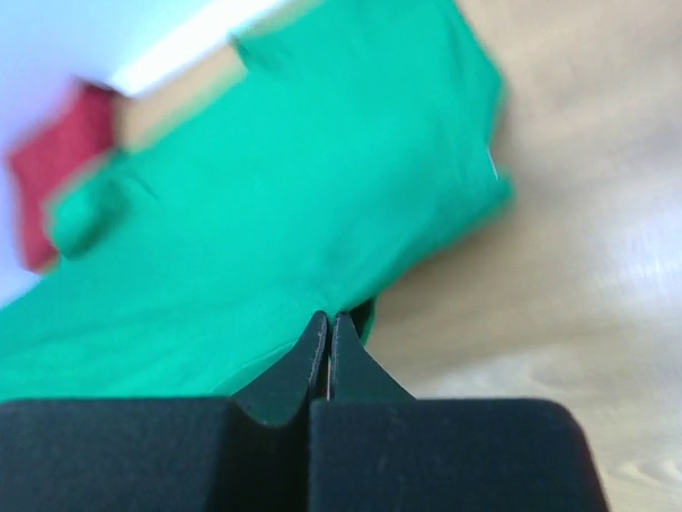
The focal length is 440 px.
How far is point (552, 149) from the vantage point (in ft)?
1.096

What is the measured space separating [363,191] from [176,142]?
12.11 inches

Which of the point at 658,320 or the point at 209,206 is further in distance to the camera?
the point at 209,206

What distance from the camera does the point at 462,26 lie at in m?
0.380

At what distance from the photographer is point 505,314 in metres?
0.341

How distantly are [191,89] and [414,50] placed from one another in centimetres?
30.8

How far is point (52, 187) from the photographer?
678 mm

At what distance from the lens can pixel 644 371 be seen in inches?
11.35

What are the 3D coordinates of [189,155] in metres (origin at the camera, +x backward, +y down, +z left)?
(-0.575, -0.130, 0.195)

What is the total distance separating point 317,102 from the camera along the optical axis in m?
0.474

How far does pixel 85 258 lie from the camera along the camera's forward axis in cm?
61.6

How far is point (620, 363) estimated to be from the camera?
0.296 m

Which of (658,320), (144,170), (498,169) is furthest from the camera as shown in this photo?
(144,170)

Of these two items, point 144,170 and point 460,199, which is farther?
point 144,170

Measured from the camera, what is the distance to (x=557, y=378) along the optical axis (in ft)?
1.038

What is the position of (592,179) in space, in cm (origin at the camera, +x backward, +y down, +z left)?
(-31.8, -5.6, -18.4)

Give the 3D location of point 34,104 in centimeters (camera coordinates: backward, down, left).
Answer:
(-69.0, -23.4, 47.4)

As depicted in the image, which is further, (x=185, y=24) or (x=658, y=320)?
(x=185, y=24)

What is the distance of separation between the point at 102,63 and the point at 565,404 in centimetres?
69.5

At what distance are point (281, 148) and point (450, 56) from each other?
20.1 cm

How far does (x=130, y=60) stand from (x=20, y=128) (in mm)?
277

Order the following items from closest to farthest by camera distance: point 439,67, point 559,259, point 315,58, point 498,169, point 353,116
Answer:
point 559,259 < point 498,169 < point 439,67 < point 353,116 < point 315,58

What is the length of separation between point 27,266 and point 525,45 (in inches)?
30.55
